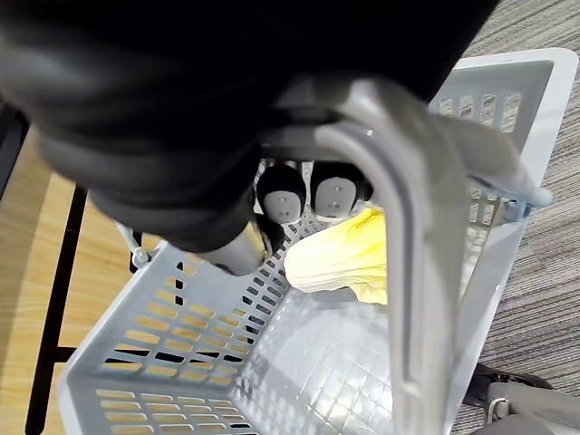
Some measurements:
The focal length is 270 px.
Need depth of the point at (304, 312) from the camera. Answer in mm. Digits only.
377
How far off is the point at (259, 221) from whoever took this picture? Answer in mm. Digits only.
110
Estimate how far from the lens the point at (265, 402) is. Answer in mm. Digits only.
343
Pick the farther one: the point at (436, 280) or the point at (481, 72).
point at (481, 72)
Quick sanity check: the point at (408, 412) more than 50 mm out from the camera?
Yes.
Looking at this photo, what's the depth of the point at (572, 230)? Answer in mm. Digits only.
536
